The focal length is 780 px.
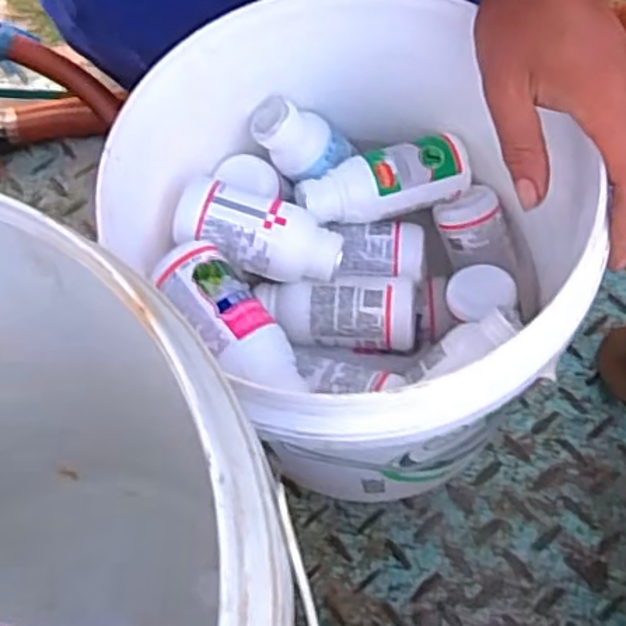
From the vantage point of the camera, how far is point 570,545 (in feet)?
1.925

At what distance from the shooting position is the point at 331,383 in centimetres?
46.1

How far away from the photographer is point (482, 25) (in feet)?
1.362

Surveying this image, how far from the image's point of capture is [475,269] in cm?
52.5

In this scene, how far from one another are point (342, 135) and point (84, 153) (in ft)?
1.084

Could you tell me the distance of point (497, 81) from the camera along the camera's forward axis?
1.340 ft

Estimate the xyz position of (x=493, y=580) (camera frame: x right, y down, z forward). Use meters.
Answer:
(0.132, 0.194, 0.578)

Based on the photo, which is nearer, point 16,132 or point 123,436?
point 123,436

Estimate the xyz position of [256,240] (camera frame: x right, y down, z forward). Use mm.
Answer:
(-34, -45, 477)

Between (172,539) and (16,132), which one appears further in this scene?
(16,132)

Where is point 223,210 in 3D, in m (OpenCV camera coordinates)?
(-0.055, -0.063, 0.476)

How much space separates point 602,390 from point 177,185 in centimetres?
37.9

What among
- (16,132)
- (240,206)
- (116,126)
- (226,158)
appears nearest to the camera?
(116,126)

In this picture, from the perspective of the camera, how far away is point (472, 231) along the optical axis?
54.1cm

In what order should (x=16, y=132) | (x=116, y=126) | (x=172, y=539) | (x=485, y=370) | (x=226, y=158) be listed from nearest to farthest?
(x=485, y=370)
(x=116, y=126)
(x=226, y=158)
(x=172, y=539)
(x=16, y=132)

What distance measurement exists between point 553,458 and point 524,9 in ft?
1.176

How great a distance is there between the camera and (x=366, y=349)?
517mm

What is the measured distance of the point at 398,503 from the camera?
605 millimetres

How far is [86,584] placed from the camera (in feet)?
1.914

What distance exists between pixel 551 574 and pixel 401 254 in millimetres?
262

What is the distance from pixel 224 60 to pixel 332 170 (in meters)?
0.101

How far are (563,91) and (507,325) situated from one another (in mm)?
149

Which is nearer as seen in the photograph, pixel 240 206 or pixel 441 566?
pixel 240 206
